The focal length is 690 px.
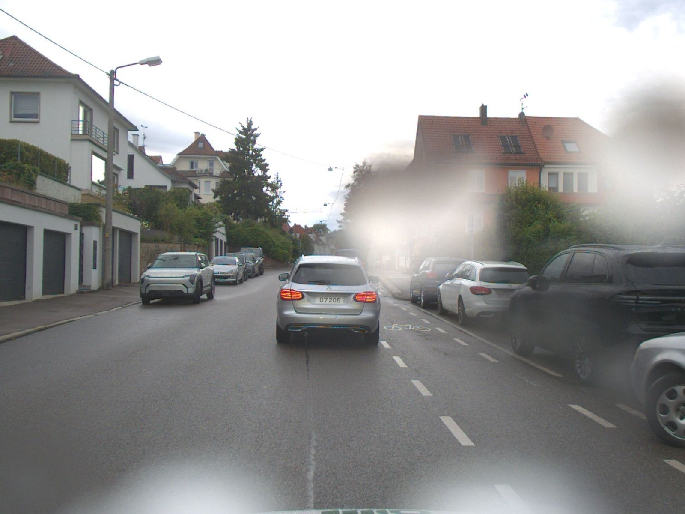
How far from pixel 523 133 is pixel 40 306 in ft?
156

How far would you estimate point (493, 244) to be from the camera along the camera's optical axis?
26854 millimetres

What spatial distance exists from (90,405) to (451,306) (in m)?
11.4

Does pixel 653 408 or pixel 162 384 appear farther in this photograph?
pixel 162 384

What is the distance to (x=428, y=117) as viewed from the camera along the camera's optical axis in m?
59.7

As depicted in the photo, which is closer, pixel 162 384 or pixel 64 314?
pixel 162 384

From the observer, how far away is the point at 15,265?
19.5 m

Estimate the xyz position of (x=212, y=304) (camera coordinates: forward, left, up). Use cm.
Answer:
(2112, 397, -138)

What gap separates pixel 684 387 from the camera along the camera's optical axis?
5.71 m

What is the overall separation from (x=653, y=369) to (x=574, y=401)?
1.41m

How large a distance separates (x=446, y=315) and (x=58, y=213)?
41.8 ft

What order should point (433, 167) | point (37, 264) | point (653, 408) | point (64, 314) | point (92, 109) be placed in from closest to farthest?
point (653, 408), point (64, 314), point (37, 264), point (92, 109), point (433, 167)

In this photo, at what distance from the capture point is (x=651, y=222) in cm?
1524

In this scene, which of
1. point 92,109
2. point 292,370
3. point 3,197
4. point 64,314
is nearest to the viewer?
point 292,370

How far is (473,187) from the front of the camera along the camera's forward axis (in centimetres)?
5528

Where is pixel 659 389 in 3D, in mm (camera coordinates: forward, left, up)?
(5771, -2638, -1049)

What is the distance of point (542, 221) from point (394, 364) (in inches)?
516

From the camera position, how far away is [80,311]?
60.7ft

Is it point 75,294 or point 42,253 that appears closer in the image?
point 42,253

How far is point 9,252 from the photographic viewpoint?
63.3ft

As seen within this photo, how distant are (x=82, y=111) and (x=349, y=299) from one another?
37.0m

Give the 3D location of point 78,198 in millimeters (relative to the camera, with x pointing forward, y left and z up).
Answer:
(32422, 12407, 2633)

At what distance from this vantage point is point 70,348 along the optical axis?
11.7 m
